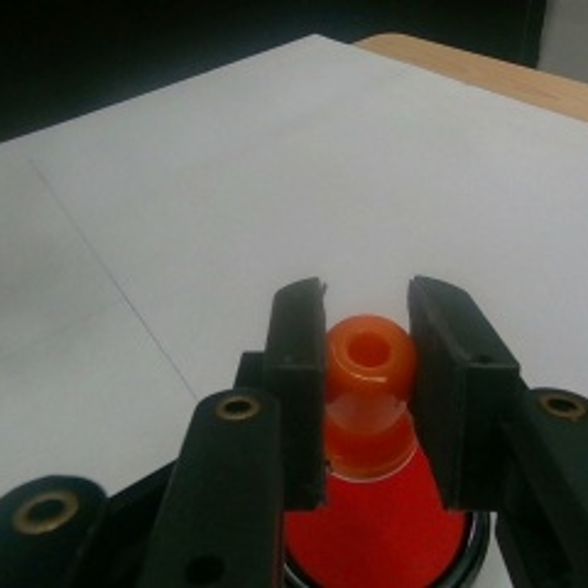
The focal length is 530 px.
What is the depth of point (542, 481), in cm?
6.1
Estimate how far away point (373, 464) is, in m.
0.100
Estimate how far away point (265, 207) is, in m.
0.309
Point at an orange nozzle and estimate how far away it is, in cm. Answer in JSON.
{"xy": [368, 429], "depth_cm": 9.7}
